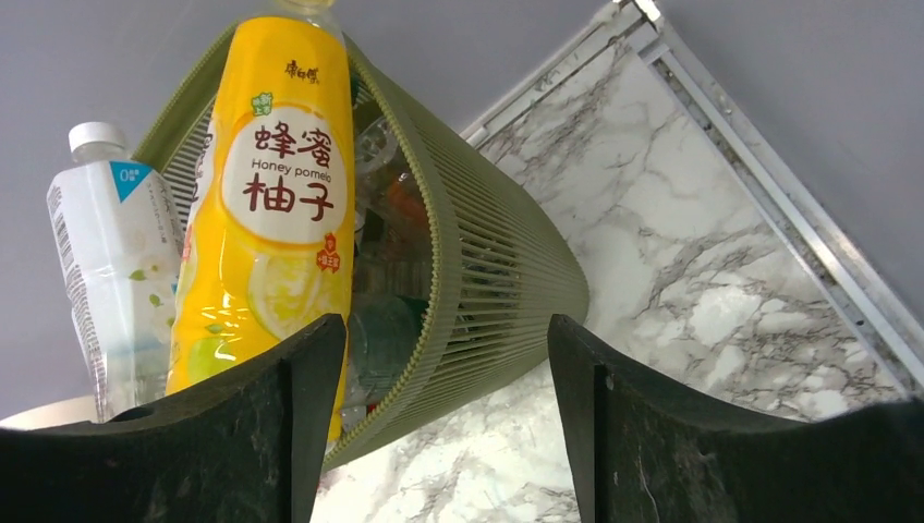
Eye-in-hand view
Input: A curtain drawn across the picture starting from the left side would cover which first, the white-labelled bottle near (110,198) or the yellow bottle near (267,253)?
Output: the white-labelled bottle
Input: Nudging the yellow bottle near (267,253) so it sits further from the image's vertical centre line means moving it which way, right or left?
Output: left
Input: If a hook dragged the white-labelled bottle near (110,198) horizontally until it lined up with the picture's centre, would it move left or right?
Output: right
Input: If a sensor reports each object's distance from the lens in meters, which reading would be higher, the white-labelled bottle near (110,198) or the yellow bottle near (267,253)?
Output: the white-labelled bottle
